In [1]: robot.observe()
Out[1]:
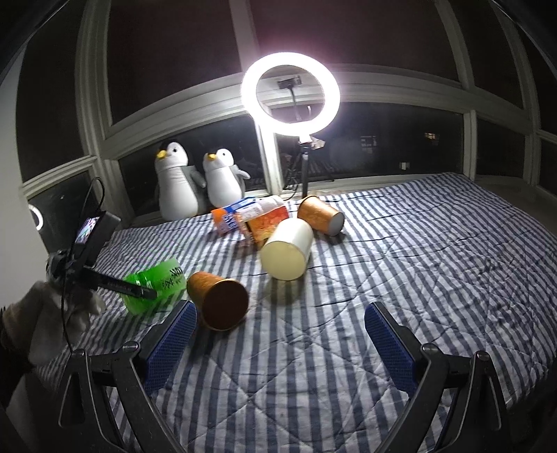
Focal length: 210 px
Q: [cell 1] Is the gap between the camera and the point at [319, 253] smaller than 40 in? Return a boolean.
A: True
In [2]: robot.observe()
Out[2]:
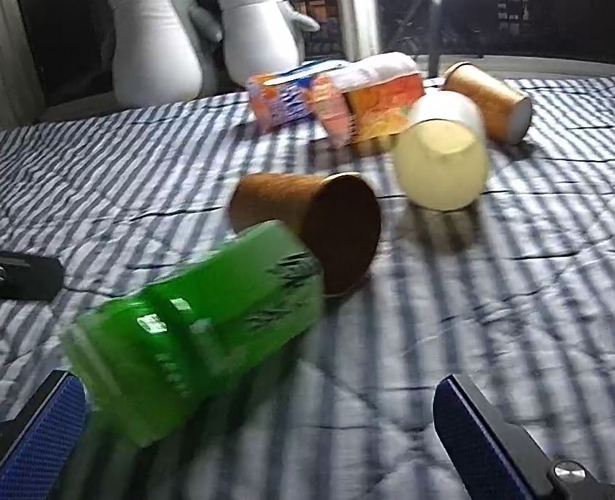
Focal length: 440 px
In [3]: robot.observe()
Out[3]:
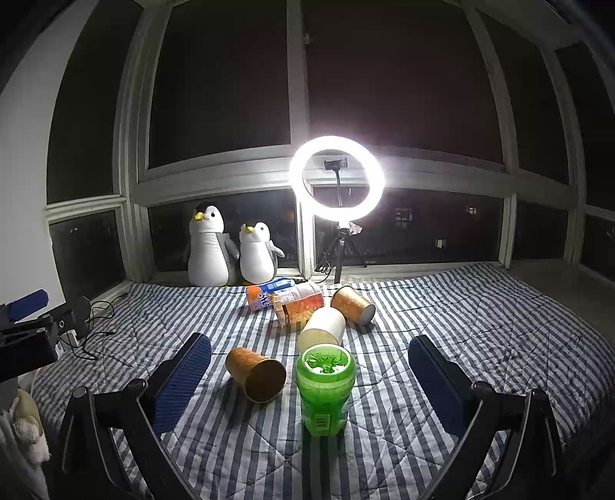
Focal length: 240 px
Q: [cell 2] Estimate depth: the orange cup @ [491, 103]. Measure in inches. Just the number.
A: 16.0
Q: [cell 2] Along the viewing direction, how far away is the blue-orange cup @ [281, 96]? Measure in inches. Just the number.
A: 19.6
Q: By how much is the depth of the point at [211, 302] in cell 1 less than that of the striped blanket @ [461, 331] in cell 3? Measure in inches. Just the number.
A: 6.0
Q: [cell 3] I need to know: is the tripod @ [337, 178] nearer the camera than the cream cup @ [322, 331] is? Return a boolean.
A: False
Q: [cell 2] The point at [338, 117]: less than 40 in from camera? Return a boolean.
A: True
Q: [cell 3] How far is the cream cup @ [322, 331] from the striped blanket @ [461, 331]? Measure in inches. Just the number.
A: 12.9
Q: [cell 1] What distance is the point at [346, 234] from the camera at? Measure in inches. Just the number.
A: 17.6
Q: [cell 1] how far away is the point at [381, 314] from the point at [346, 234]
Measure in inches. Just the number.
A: 14.4
